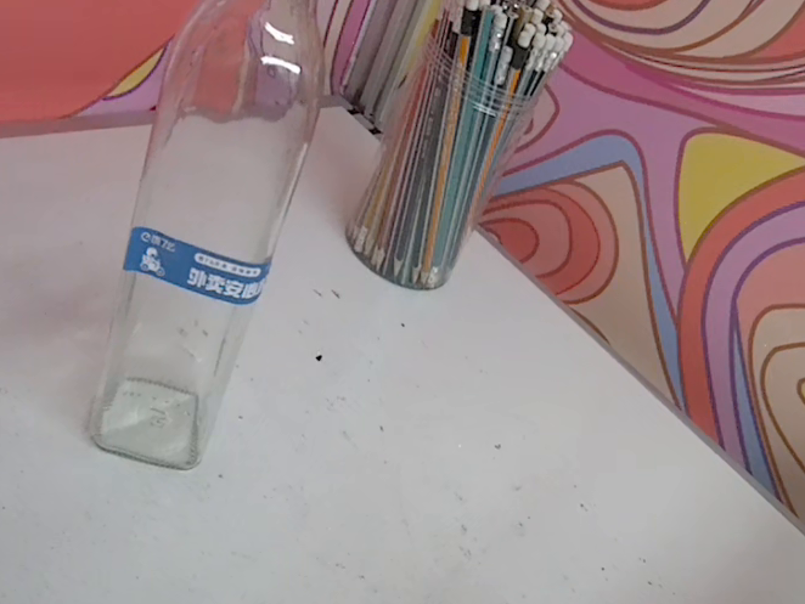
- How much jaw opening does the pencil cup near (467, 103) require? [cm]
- It measures about 7.5 cm.
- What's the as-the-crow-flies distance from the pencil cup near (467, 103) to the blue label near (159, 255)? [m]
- Roughly 0.260 m.
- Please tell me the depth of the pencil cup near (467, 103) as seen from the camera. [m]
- Looks like 0.506 m.
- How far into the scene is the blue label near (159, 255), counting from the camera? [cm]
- Approximately 31.6 cm.
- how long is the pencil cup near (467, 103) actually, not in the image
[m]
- close to 0.152 m
